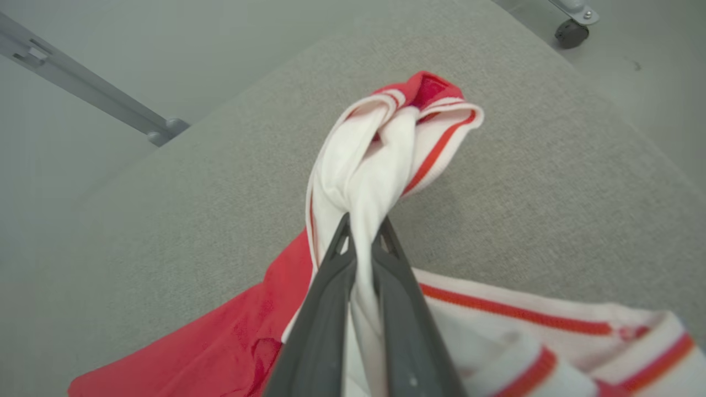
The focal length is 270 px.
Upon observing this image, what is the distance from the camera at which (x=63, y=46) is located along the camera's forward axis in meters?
0.472

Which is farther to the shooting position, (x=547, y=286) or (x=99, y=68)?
(x=99, y=68)

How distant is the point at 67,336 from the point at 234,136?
28.1cm

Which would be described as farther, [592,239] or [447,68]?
[447,68]

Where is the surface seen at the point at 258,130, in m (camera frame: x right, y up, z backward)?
(-0.102, 0.073, -0.295)

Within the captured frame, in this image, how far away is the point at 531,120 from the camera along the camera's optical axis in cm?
20.7

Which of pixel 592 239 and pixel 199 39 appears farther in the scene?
pixel 199 39

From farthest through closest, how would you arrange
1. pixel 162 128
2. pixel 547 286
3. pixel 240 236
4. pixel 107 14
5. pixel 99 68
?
pixel 162 128 > pixel 99 68 > pixel 107 14 > pixel 240 236 > pixel 547 286

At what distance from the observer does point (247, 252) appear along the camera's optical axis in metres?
0.239

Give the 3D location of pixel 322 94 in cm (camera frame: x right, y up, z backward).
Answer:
(-3.0, 10.8, -28.6)

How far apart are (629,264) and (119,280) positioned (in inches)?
16.94

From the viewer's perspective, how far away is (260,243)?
0.779 ft

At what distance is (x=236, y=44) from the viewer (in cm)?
58.0

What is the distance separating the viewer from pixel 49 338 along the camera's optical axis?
0.943 ft

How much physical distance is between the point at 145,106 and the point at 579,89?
0.793m

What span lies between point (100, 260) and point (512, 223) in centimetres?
41.6

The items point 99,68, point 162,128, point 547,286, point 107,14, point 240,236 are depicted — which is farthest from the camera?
point 162,128

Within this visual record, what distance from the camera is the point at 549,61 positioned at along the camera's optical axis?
8.87 inches

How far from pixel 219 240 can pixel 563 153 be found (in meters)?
0.291

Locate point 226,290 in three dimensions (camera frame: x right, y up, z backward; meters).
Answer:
(-0.107, -0.080, -0.231)

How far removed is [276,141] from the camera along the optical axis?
0.279 m

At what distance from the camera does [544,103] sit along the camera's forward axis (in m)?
0.211

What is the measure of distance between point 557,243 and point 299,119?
24.3cm
